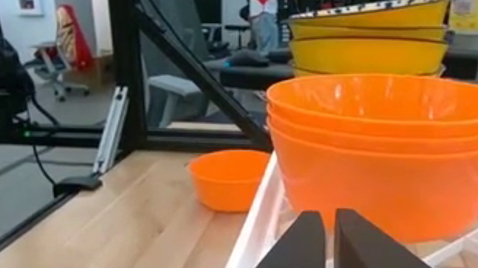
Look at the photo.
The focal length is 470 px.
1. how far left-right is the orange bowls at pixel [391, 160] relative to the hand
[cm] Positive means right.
3.0
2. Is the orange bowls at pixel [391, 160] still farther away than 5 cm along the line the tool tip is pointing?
Yes.
